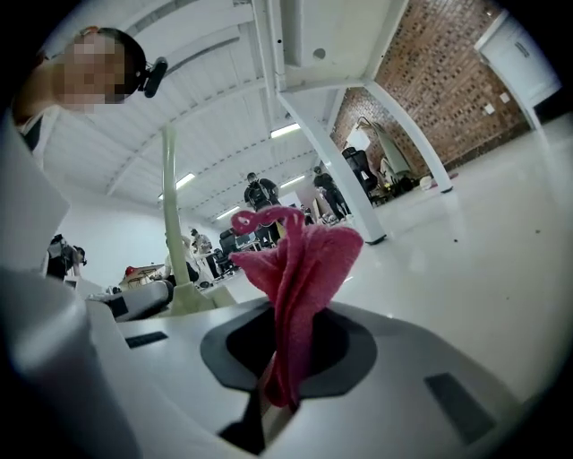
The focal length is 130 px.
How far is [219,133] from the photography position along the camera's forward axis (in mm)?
2430

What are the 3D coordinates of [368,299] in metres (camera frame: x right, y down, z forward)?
(0.109, 0.096, 0.161)

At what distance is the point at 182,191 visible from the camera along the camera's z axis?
11.298 ft

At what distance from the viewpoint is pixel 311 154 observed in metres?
4.97

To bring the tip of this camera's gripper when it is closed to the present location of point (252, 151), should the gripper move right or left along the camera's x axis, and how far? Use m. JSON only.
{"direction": "left", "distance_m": 1.033}

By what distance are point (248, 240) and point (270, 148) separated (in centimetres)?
376.7

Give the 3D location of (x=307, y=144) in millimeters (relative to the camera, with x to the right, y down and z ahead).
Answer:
(608, -3007, 4256)

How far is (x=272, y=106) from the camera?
2331 millimetres

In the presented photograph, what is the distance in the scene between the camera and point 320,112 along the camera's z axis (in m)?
2.92

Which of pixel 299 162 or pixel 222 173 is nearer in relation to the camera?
pixel 222 173

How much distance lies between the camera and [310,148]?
4.55 metres

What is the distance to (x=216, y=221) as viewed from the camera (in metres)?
6.18

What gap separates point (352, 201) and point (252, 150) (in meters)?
3.83

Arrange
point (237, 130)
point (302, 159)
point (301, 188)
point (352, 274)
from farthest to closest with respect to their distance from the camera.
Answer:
point (301, 188), point (302, 159), point (237, 130), point (352, 274)

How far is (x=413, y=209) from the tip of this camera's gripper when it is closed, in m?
0.70

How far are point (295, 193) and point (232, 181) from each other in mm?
2636

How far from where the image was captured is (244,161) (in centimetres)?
378.0

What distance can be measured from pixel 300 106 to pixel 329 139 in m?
0.19

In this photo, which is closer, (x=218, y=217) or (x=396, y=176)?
(x=396, y=176)

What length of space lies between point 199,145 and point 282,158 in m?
2.80

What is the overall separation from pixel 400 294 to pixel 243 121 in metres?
3.59

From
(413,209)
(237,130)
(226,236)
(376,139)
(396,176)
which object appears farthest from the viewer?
(226,236)

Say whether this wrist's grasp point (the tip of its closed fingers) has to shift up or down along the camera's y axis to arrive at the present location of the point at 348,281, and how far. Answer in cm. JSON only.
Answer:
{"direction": "down", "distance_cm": 4.7}

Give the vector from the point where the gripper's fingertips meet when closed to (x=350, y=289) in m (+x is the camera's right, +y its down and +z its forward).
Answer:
(0.113, 0.049, 0.109)

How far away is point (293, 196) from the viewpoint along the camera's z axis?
5738mm

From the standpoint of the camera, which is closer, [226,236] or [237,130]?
[237,130]

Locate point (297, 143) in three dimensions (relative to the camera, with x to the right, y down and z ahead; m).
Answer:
(0.249, -2.872, 4.027)
